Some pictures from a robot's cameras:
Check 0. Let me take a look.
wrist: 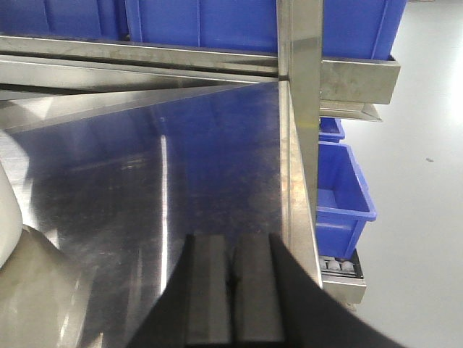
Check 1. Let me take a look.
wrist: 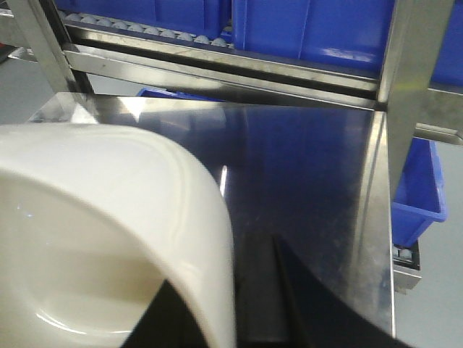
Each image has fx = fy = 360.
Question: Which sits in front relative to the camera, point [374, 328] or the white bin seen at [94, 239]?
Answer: Point [374, 328], by the look of it.

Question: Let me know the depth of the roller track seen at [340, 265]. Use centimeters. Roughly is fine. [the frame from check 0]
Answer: Approximately 104 centimeters.

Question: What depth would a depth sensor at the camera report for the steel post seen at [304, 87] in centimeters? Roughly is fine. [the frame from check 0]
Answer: The steel post seen at [304, 87] sits about 56 centimeters away.

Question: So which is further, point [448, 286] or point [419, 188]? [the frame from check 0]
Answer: It would be point [419, 188].

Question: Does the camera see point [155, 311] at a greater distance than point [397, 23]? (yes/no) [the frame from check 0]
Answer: no

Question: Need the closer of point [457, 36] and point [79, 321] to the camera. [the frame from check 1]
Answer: The closer one is point [79, 321].

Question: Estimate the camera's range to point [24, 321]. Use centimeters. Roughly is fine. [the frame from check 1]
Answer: Looks like 15 centimeters.

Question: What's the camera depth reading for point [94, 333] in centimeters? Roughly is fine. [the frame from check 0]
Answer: I'd say 22 centimeters.

